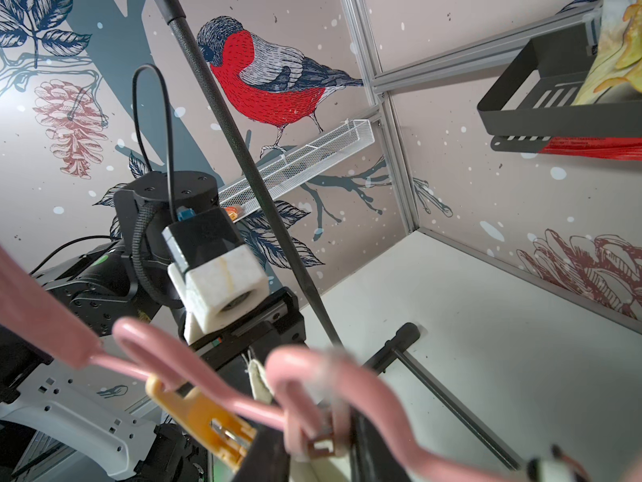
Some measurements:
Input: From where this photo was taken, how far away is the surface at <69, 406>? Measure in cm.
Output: The surface at <69, 406> sits about 36.9 cm away.
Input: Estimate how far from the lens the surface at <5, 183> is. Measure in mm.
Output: Looks like 514 mm.
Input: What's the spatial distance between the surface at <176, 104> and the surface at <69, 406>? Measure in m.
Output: Looks like 0.532 m.
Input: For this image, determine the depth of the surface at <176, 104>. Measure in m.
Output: 0.581 m from the camera.
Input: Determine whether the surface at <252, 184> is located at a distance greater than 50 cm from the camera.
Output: nope
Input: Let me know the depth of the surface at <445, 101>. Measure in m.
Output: 0.585 m, roughly.
